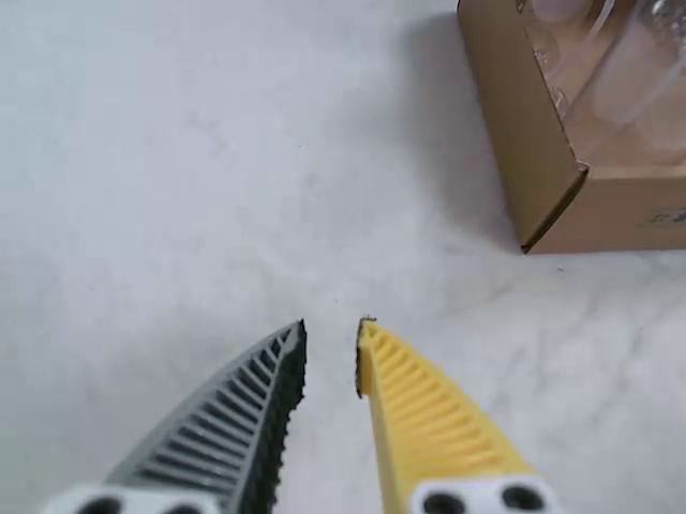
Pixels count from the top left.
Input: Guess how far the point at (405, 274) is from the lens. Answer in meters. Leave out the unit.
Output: 0.198
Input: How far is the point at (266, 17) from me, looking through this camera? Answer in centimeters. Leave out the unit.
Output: 28.2
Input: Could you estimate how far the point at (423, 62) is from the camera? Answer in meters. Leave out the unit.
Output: 0.263
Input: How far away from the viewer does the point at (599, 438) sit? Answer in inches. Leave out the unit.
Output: 6.6
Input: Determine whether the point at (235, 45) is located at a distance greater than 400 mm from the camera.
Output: No.
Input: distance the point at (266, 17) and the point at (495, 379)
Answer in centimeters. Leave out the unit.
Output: 23.5
